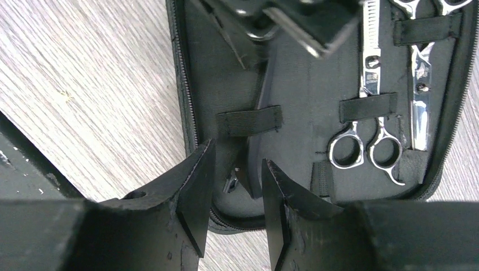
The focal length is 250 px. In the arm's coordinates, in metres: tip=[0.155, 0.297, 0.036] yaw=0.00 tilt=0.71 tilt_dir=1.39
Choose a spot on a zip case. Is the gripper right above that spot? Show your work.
Zip case: pixel (277, 101)
Going straight down, the gripper lands at: (232, 155)
Error right in the image ≈ 0.030 m
Error up in the image ≈ 0.037 m
Image right, in the arm's axes = (cos(yaw), sin(yaw)) = (cos(0.00), sin(0.00)) = (1.000, 0.000)
Image up, in the arm's axes = (-sin(yaw), cos(yaw)) = (0.000, 1.000)
Move = error right × image right + error up × image up = 0.030 × (1.000, 0.000) + 0.037 × (0.000, 1.000) = (0.030, 0.037) m
Goal = tip + move = (0.155, 0.297) + (0.030, 0.037) = (0.185, 0.334) m
Length of the move = √(0.030² + 0.037²) = 0.048 m
Lined up (within 0.02 m)? 0.048 ≥ 0.02, so no
